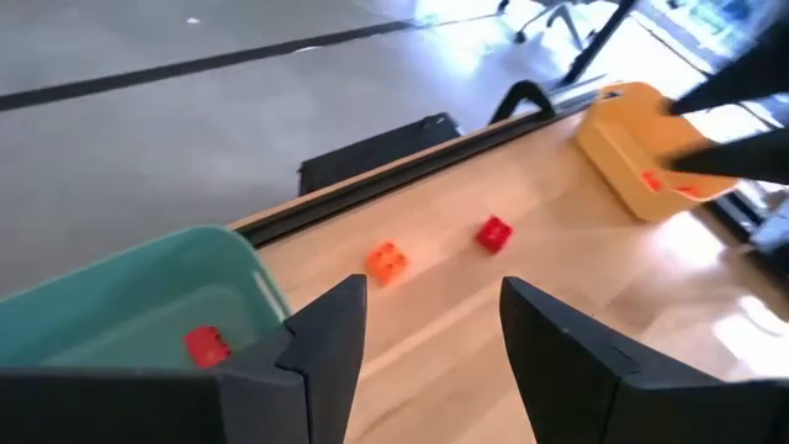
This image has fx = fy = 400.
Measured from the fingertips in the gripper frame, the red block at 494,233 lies 9.9cm right, 10.9cm down and 33.1cm forward.
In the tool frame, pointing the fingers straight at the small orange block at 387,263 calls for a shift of 2.1cm left and 11.7cm down.
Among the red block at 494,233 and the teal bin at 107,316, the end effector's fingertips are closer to the teal bin.
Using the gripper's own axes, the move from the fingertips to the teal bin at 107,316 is 23.7cm left, 11.6cm down and 16.9cm forward.
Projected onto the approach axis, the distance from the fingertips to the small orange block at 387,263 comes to 26.8cm.
